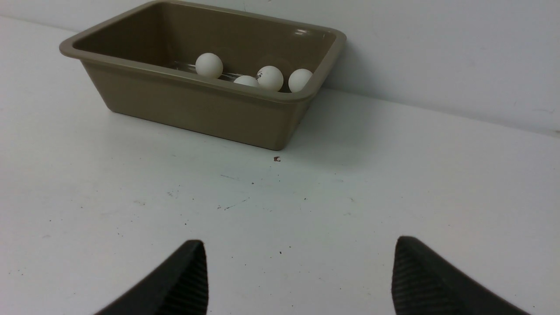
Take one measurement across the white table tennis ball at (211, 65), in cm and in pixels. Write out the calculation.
Real span ≈ 3.9 cm
Edges: (196, 61), (223, 68)
Span in pixels = √((223 − 196)² + (68 − 61)²) = 28 px
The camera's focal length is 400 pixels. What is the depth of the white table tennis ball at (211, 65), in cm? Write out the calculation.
Depth = focal length × real span ÷ span in pixels = 400 × 3.9 ÷ 28 = 55.7 cm
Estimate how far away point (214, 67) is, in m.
0.582
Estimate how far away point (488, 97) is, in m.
0.564
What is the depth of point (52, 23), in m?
0.734
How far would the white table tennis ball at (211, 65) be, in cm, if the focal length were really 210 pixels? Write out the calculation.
Depth = focal length × real span ÷ span in pixels = 210 × 3.9 ÷ 28 = 29.2 cm
